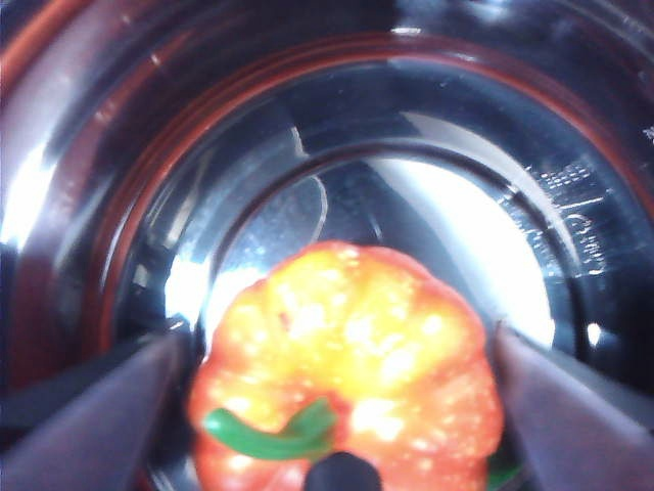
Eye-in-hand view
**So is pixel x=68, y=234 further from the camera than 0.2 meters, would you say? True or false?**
false

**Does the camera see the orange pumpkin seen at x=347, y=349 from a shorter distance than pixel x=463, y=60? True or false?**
true

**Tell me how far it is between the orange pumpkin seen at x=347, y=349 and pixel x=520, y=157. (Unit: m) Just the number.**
0.100

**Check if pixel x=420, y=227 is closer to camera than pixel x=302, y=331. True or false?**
false

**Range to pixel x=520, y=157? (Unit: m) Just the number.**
0.156

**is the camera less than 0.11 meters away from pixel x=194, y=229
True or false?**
false

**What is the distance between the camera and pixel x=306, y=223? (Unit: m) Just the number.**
0.164

